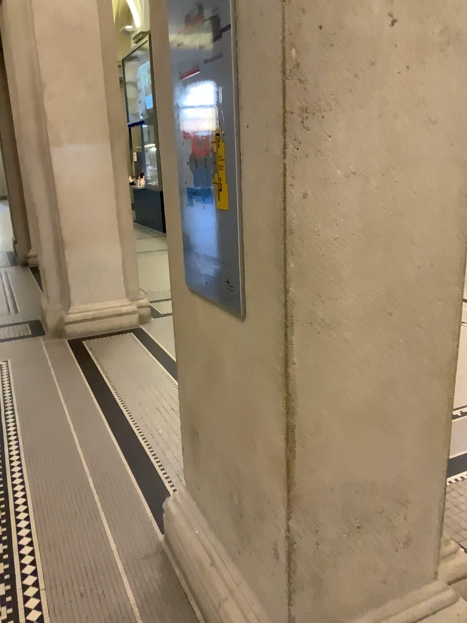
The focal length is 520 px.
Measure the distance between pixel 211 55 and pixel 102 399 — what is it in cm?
275

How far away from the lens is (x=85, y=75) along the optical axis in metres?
4.56

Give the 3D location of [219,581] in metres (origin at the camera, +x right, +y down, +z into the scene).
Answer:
(-0.05, 0.95, 1.77)

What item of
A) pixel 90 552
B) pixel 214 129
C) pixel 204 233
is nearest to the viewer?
pixel 214 129

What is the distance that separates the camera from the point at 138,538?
225 cm

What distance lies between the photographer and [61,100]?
4488 mm

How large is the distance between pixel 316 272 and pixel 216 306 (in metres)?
0.42

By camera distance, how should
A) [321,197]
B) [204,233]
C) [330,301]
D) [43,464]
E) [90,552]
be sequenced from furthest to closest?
1. [43,464]
2. [90,552]
3. [204,233]
4. [330,301]
5. [321,197]

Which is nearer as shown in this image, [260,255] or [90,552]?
[260,255]

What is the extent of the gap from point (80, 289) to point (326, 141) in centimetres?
423

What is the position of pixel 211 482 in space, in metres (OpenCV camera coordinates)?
(-0.07, 0.62, 1.83)

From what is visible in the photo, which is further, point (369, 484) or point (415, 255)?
point (369, 484)

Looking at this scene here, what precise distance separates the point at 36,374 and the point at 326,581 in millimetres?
3162

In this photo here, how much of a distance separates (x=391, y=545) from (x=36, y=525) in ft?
5.33

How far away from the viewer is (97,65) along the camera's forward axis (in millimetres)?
4656

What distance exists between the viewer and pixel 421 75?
3.83 ft

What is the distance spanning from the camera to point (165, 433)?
3105 millimetres

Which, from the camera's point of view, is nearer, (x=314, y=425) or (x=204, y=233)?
(x=314, y=425)

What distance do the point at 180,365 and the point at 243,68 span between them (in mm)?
1075

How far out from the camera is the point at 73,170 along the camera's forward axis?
4.69 m

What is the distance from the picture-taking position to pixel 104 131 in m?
4.90

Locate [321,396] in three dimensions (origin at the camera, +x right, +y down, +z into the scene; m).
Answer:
(0.22, 0.23, 1.27)

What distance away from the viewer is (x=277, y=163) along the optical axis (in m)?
1.10
